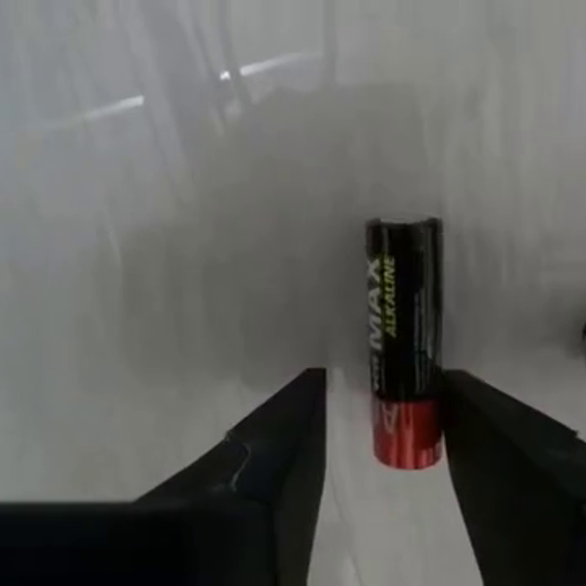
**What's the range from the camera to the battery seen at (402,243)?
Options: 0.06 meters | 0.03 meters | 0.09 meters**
0.09 meters

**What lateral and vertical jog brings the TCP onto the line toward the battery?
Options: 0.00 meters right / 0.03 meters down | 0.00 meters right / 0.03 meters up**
0.00 meters right / 0.03 meters up

